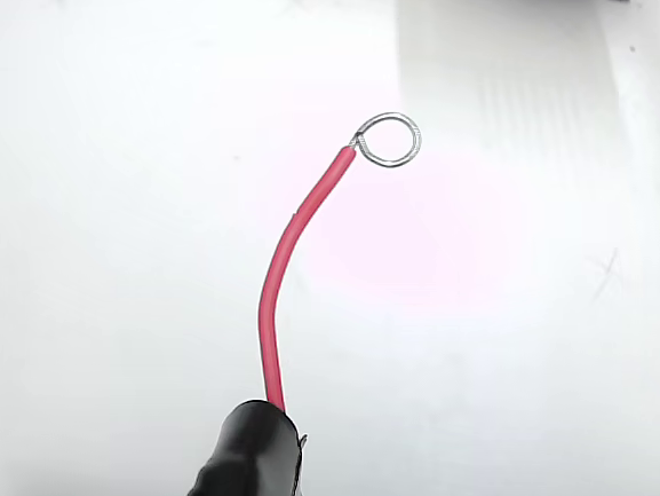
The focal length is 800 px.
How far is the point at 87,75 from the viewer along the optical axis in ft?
0.931

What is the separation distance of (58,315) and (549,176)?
17.4 centimetres

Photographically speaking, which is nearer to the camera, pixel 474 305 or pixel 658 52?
pixel 474 305

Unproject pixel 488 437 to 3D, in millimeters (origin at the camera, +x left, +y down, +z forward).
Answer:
(-48, 57, 228)

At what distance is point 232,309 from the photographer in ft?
0.799

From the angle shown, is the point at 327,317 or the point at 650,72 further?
the point at 650,72

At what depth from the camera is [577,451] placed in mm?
226

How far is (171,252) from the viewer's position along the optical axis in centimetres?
25.2

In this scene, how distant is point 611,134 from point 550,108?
2.5 centimetres

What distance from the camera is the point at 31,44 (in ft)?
0.955

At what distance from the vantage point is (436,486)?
221 millimetres

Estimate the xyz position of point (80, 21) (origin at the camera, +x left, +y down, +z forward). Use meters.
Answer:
(0.103, -0.094, 0.297)

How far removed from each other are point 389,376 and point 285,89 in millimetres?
111

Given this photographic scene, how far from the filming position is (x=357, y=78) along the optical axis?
284mm

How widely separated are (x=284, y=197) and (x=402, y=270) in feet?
0.151

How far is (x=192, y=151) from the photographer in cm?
26.9

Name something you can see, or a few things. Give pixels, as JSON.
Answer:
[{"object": "small silver ring terminal", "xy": [390, 139]}, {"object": "thin red insulated wire", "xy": [287, 251]}, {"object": "black sleeve", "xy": [245, 473]}]
